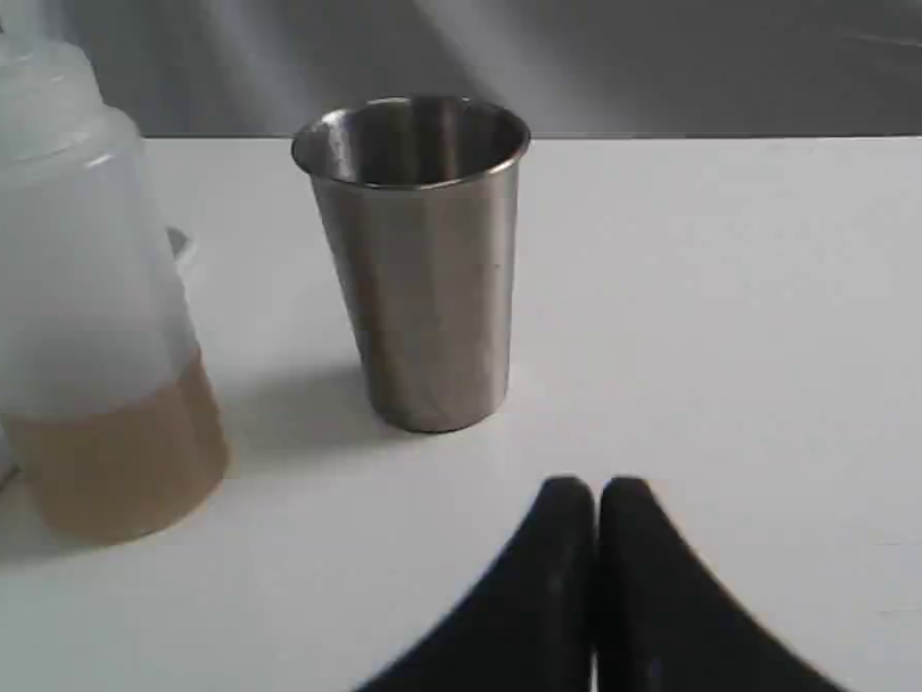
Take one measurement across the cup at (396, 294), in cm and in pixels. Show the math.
Physical size: about 13.9 cm
Edge pixels: (385, 420), (415, 97)
Apparent size = sqrt((415 - 385)^2 + (420 - 97)^2) = 324 px
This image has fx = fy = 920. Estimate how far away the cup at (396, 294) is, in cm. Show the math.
Depth = focal length * physical size / apparent size = 920 * 13.9 / 324 = 39.5 cm
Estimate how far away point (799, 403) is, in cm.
43.1
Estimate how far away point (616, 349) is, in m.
0.461
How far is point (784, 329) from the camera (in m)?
0.484
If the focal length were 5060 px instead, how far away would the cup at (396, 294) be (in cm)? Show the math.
Depth = focal length * physical size / apparent size = 5060 * 13.9 / 324 = 217.1 cm
